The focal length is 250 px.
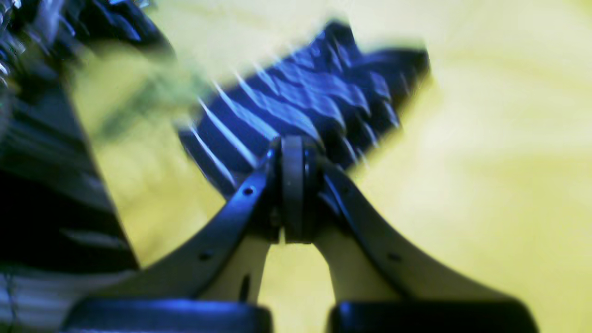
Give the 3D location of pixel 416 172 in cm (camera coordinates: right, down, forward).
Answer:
(11.3, 0.5, 24.0)

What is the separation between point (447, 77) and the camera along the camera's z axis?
264 mm

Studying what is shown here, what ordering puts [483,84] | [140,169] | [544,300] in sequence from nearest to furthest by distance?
[544,300], [483,84], [140,169]

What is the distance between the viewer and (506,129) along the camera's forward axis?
0.220 meters

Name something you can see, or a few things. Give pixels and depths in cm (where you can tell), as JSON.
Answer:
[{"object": "T-shirt", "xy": [300, 102]}, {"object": "yellow cloth", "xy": [485, 161], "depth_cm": 21.7}]

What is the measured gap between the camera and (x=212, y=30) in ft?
1.671

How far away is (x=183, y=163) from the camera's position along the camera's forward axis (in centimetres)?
36.0

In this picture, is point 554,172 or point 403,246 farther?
point 554,172

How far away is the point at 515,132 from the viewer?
0.707ft

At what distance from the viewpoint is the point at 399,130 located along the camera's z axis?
0.264 meters

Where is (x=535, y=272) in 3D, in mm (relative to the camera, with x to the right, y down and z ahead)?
(170, 75, 177)

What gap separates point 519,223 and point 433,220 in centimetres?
5.9

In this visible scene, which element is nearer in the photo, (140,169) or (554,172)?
(554,172)

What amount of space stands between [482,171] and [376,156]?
0.090 meters

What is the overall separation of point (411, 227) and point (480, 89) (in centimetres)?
15.1

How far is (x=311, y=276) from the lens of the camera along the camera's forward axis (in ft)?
0.773

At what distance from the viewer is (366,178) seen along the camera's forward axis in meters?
0.256

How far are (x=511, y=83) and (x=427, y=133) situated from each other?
8.7cm
